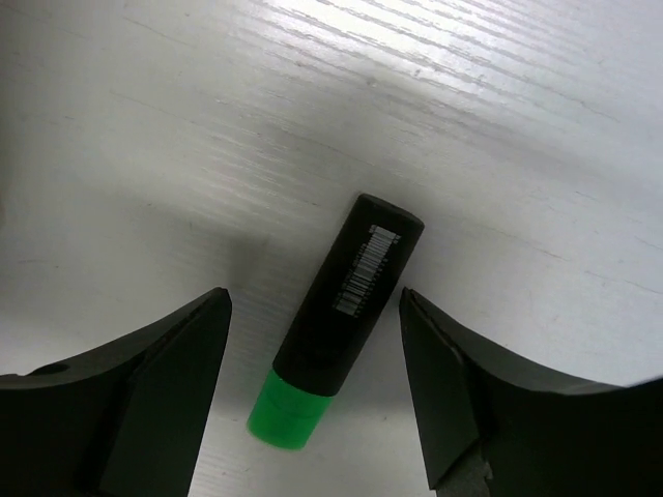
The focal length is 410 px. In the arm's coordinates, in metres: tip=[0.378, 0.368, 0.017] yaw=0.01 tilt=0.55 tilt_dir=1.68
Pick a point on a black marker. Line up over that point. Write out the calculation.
Black marker: at (353, 285)
Going straight down, the gripper lands at: (314, 299)
Gap right in the image: about 0.015 m
Gap up in the image: about 0.011 m
Image right, in the arm's axes = (cos(yaw), sin(yaw)) = (cos(0.01), sin(0.01)) = (1.000, 0.010)
Image up, in the arm's axes = (-sin(yaw), cos(yaw)) = (-0.010, 1.000)
Move = gap right * image right + gap up * image up = 0.015 * (1.000, 0.010) + 0.011 * (-0.010, 1.000) = (0.015, 0.011) m
New position = tip + move = (0.378, 0.368) + (0.015, 0.011) = (0.393, 0.379) m
Distance to move = sqrt(0.015^2 + 0.011^2) = 0.019 m
Already lined up (within 0.02 m)? 0.019 < 0.02, so yes
